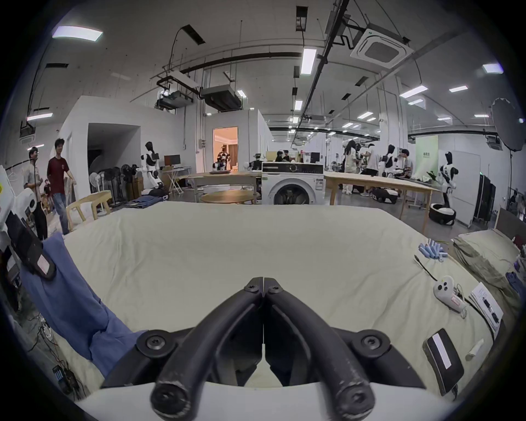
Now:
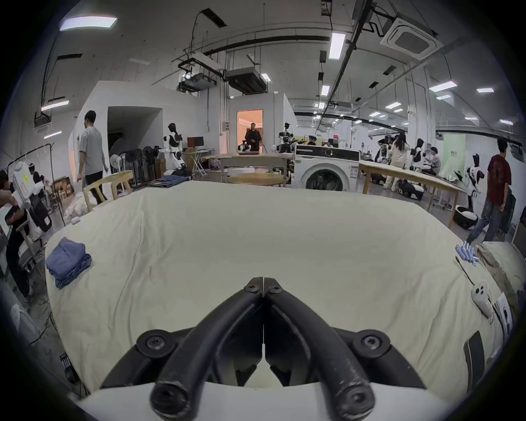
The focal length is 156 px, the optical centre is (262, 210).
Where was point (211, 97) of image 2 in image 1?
[188, 114]
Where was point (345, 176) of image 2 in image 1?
[311, 189]
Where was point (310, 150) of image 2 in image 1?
[276, 167]
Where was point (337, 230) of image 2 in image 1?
[286, 241]
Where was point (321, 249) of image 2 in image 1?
[266, 259]
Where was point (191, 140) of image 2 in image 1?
[168, 158]
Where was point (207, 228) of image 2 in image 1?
[173, 245]
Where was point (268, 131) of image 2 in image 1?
[243, 148]
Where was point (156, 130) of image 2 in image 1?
[133, 148]
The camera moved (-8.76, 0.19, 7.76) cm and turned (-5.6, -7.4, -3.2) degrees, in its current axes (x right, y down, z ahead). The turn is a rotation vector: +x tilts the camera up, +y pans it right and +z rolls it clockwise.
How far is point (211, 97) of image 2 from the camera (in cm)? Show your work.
In image 1: (188, 114)
Lens distortion: too large to triangulate
Depth ≈ 492.0 cm
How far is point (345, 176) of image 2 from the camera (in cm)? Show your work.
In image 1: (311, 189)
Lens distortion: too large to triangulate
Depth ≈ 123.3 cm
